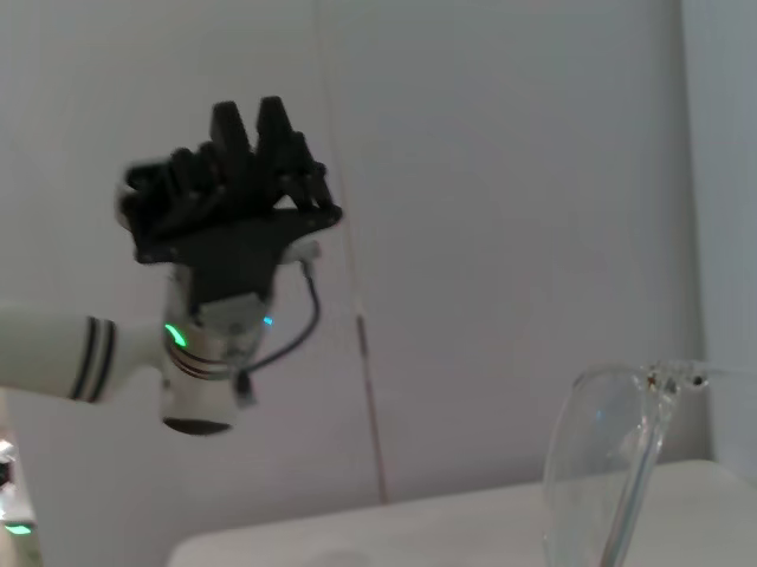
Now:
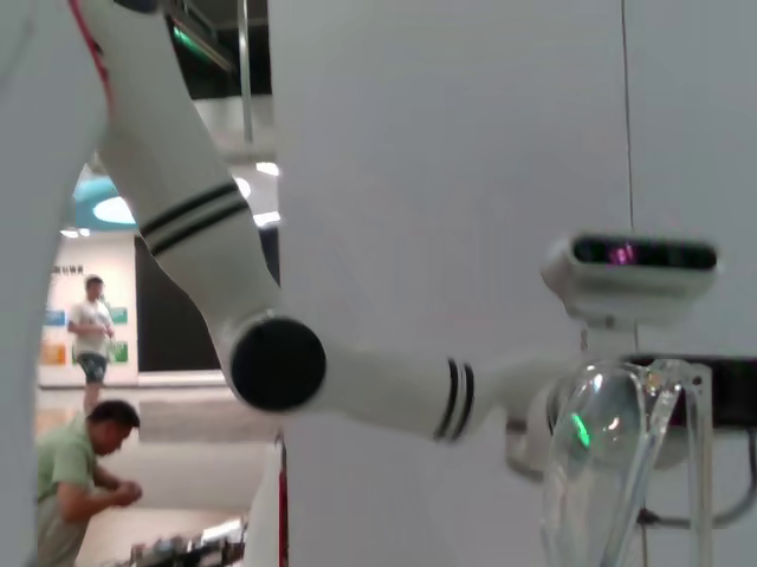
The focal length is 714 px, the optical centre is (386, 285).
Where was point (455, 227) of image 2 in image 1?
[158, 132]
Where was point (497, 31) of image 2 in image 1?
out of view
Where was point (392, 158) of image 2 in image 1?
[72, 58]
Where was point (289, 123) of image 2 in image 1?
out of view
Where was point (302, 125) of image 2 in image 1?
out of view
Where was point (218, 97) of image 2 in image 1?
out of view
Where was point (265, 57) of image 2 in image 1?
out of view
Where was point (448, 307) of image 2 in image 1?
hidden
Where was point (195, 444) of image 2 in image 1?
out of view
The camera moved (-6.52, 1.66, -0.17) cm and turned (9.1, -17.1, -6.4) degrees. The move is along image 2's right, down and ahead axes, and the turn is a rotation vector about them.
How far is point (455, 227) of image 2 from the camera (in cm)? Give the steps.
Match in image 1: (158, 132)
Lens distortion: small
With the camera's turn undone = (158, 132) rotated by (-9.1, 17.1, 6.4) degrees = (392, 241)
Parallax in x = 392 - 455 = -63 px
Pixels from centre = 392 - 386 = 6 px
Depth = (focal length · move right - pixels from centre · move ahead) / parallax = (714 · (-6.52) - 6 · (-0.17)) / (-63) = (-4655.28 - (-1.02)) / (-63) = -4654.26 / (-63) = 73.9 cm
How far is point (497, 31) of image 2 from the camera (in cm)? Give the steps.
Match in image 1: out of view, so can't triangulate
Estimated depth ≈ 74.1 cm
